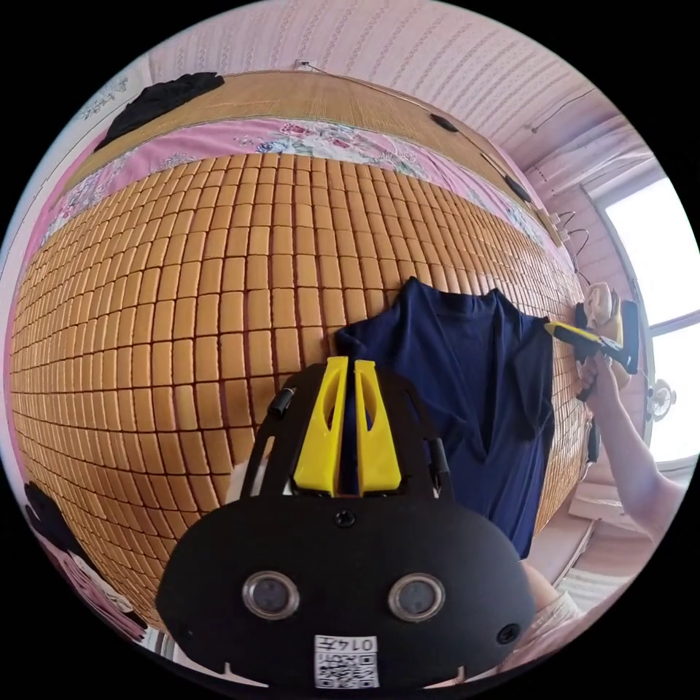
<question>So is the surface at (238,263) further from the camera than 2.8 inches, would you say? (yes/no)</question>
<answer>yes</answer>
<question>Determine whether the tiled bamboo mat located at (182,306) is positioned at a distance of less than 9 inches from the camera. (yes/no)</question>
<answer>yes</answer>
<question>Judging from the image, how far is the tiled bamboo mat located at (182,306) from the dark blue short sleeve shirt located at (473,394)? Report lengths in inches. Leave out the unit.</question>
<answer>12.2</answer>
<question>Give me the range from the camera to the dark blue short sleeve shirt located at (473,394). Report lengths in inches. Leave out the unit.</question>
<answer>8.6</answer>
<question>Would you say the surface at (408,198) sits under 20 inches away from the camera? (yes/no)</question>
<answer>yes</answer>
<question>How far is the surface at (313,242) from me, looking through this camera? Report lengths in inches. Leave out the unit.</question>
<answer>7.2</answer>
<question>Nearer to camera: the surface at (294,347), or the surface at (278,431)?</question>
<answer>surface at (278,431)</answer>
<question>How far away from the viewer does the surface at (189,221) sit? Report lengths in inches. Leave out the unit.</question>
<answer>5.6</answer>
